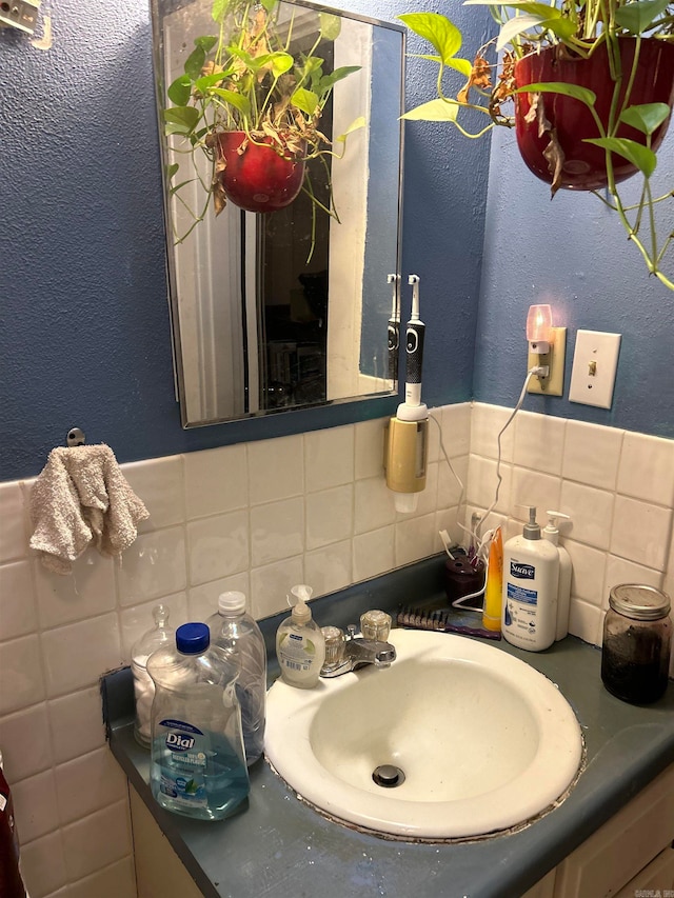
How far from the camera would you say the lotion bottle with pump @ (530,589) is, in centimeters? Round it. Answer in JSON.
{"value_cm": 134}
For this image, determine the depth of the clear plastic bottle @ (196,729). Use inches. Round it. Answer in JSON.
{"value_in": 41}
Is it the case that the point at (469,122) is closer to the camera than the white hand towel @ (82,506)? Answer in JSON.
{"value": false}
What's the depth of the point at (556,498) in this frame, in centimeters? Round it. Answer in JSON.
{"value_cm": 138}
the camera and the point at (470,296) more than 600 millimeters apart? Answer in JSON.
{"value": true}
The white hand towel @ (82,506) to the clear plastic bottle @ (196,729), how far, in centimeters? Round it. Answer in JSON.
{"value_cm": 29}
